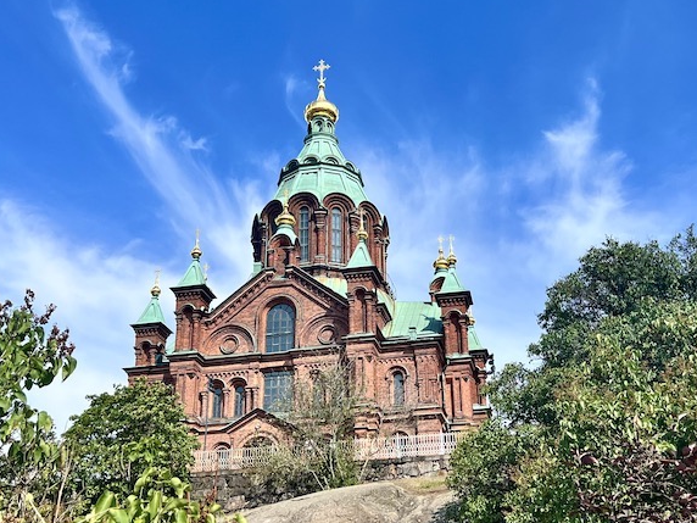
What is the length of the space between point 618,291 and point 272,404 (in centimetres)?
1868

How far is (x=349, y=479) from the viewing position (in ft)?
107

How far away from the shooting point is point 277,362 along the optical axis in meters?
42.7

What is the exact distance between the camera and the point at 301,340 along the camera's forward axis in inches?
1688

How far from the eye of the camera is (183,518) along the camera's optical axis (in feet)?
13.8

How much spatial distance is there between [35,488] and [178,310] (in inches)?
1391

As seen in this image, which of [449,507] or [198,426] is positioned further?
[198,426]

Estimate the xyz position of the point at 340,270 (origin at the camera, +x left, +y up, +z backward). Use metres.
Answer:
(0.43, -0.51, -47.86)

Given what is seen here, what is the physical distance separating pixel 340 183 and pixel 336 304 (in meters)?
11.0

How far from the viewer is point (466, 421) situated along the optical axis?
137 feet

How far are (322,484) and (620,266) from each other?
19.5 metres

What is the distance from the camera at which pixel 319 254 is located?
48.4 meters

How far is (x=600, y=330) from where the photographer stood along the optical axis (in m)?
32.1

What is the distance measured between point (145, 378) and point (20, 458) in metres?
34.6

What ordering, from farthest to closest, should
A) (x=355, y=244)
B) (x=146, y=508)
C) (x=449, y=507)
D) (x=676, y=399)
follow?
(x=355, y=244), (x=449, y=507), (x=676, y=399), (x=146, y=508)

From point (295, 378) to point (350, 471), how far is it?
939cm

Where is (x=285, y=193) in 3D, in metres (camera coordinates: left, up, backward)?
(3.89, 4.25, -51.64)

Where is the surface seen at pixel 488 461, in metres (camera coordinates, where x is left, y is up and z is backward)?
(-4.03, -5.77, -23.60)

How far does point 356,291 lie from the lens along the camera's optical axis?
42.4 m

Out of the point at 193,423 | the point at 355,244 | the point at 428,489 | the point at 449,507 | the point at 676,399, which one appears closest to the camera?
the point at 676,399

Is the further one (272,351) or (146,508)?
(272,351)

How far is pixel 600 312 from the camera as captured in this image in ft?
138
